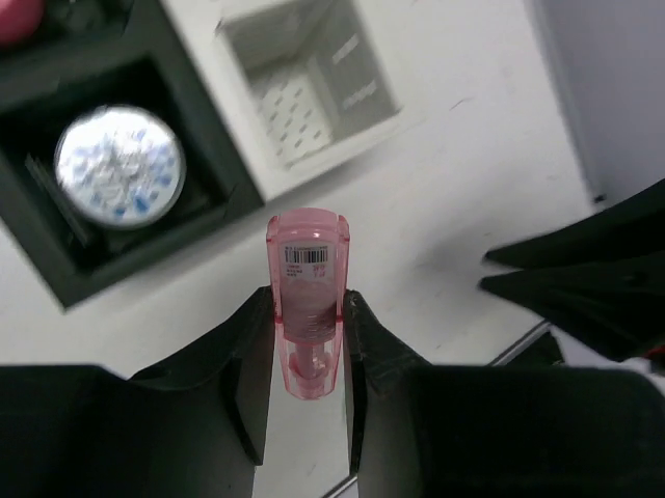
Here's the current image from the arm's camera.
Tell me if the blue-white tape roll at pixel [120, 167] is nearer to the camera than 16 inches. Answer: Yes
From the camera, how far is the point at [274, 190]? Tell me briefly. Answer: Seen from the camera, the point at [274, 190] lies at a depth of 8.4 inches.
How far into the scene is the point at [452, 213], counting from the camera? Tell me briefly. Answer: Measured from the camera, the point at [452, 213] is 15.9 inches away.
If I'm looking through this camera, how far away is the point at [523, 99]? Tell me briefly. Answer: Seen from the camera, the point at [523, 99] lies at a depth of 16.4 inches.
